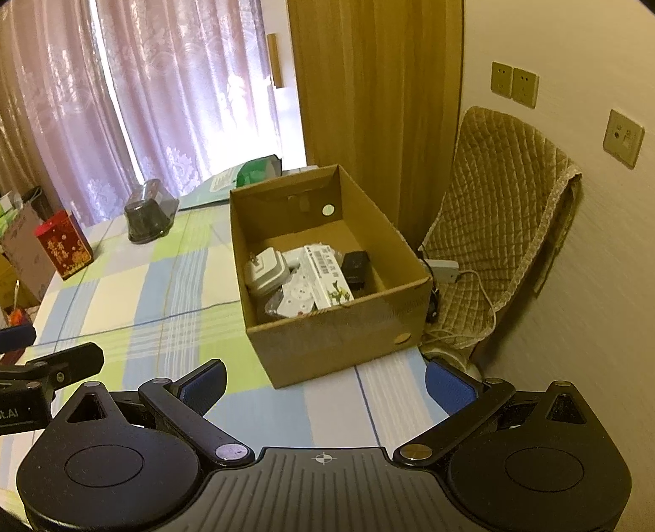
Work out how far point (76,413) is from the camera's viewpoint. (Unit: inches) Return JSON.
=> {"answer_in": 2.3}
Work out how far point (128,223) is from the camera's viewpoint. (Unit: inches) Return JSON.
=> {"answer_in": 26.2}
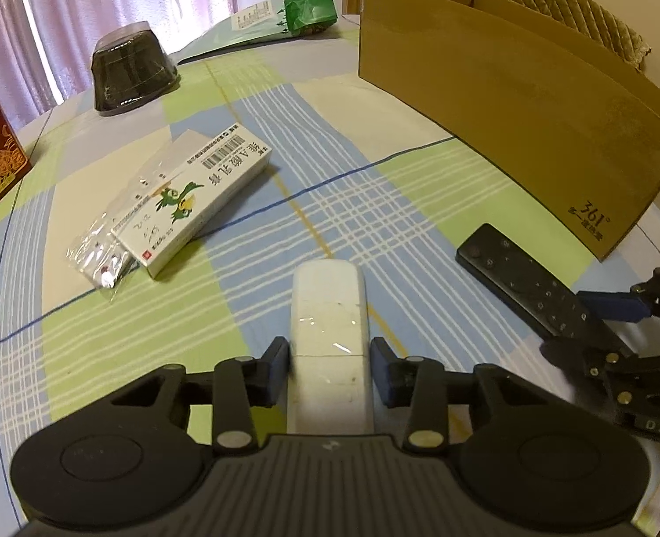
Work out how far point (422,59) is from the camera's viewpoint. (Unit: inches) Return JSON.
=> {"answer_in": 10.1}
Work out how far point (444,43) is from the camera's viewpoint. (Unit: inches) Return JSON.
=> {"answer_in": 8.8}
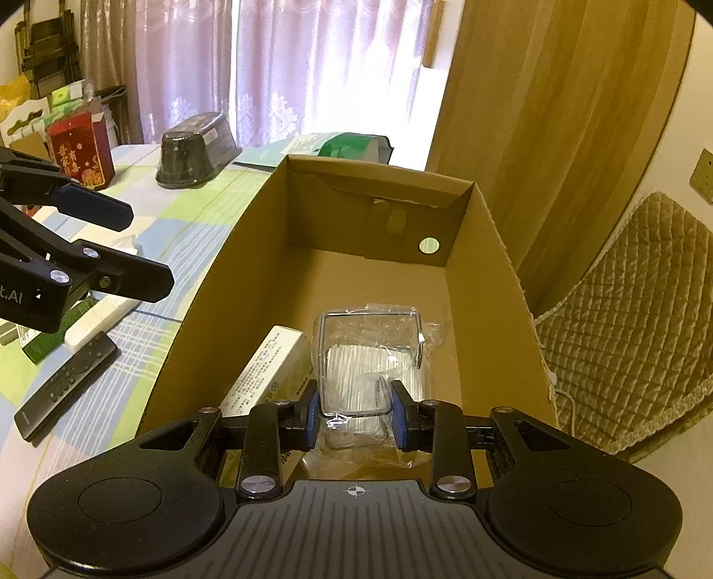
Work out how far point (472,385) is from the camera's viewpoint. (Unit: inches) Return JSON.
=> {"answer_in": 11.1}
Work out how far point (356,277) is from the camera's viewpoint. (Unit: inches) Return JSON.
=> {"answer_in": 15.5}
